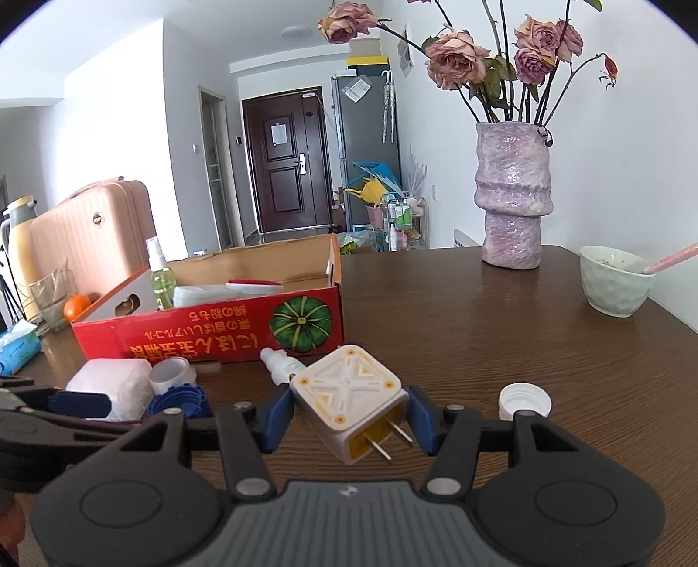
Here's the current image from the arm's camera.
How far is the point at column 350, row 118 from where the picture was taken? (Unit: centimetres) 257.9 cm
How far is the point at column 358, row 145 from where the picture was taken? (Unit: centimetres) 270.9 cm
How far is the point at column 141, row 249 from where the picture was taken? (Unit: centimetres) 53.4 cm
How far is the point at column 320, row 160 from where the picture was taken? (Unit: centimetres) 428.3 cm
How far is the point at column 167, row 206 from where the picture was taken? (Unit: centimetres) 242.3 cm
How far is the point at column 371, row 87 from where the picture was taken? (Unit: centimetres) 241.5 cm
